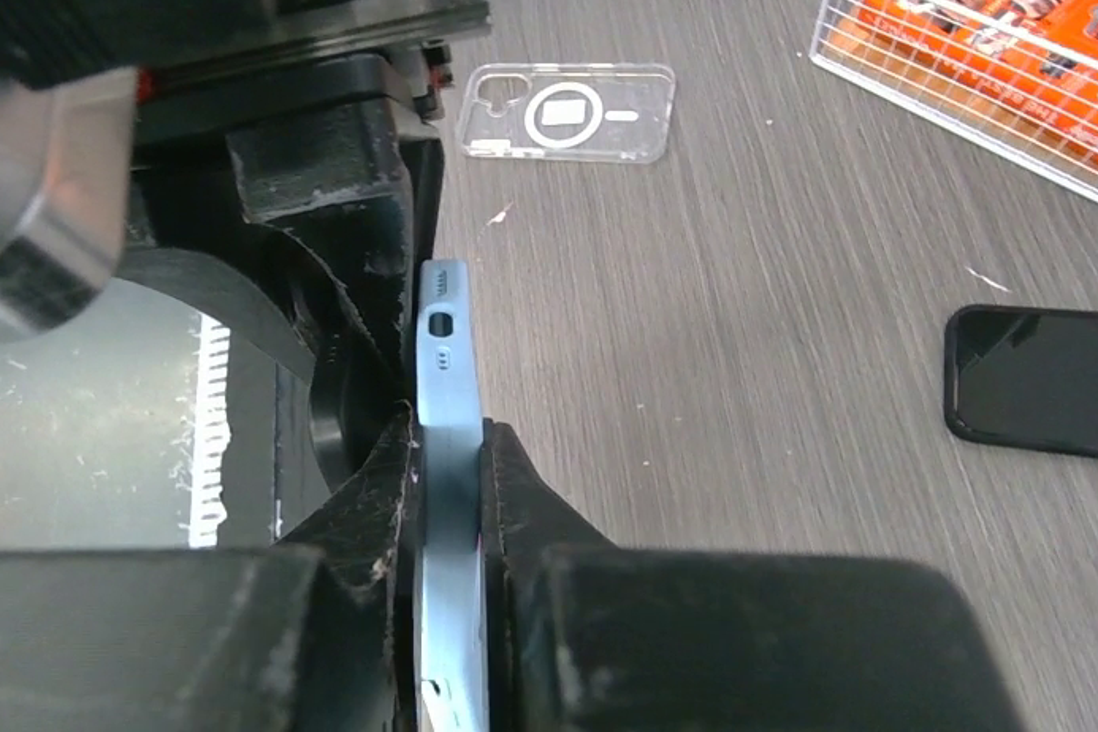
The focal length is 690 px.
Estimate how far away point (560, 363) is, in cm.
43.8
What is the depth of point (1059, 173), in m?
0.384
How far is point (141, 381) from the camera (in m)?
0.528
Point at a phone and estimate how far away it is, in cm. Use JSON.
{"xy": [1041, 363], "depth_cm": 35.2}
